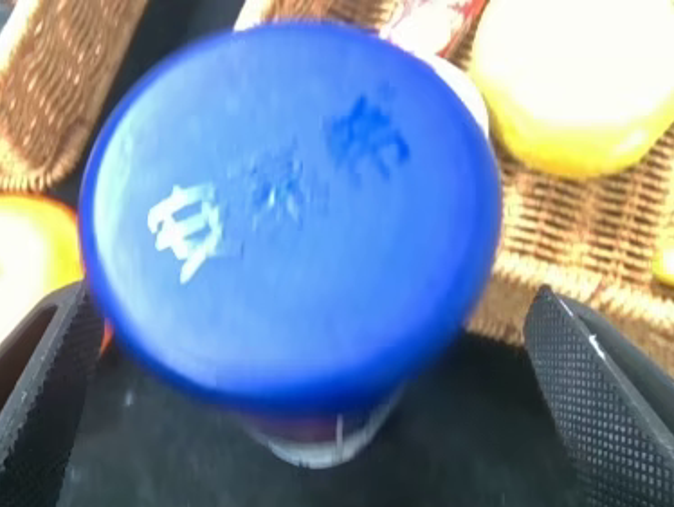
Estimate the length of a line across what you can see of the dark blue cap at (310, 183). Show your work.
Actual size ≈ 6.3 cm
Endpoints: (178, 386), (399, 49)
Apparent size = √((399 - 178)² + (386 - 49)²) = 403 px
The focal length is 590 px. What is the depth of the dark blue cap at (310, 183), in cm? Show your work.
Depth = focal length × actual size / apparent size = 590 × 6.3 / 403 = 9.2 cm
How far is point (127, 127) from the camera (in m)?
0.095
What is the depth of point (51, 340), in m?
0.104
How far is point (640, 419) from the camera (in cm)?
8.7
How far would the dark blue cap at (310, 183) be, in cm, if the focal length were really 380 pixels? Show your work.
Depth = focal length × actual size / apparent size = 380 × 6.3 / 403 = 5.9 cm
